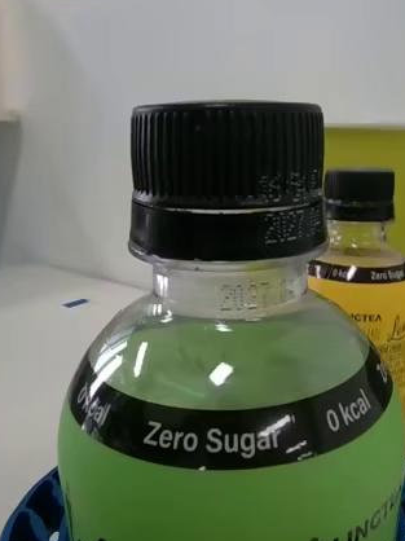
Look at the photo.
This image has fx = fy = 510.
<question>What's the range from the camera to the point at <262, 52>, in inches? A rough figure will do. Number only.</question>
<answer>22</answer>
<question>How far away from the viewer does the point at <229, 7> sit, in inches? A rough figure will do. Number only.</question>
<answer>23</answer>
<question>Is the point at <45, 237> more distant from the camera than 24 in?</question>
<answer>Yes</answer>
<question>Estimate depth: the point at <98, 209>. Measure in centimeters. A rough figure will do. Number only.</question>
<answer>81</answer>
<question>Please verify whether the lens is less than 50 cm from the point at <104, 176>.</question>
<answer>No</answer>
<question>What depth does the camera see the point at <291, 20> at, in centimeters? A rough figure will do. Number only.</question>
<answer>53</answer>
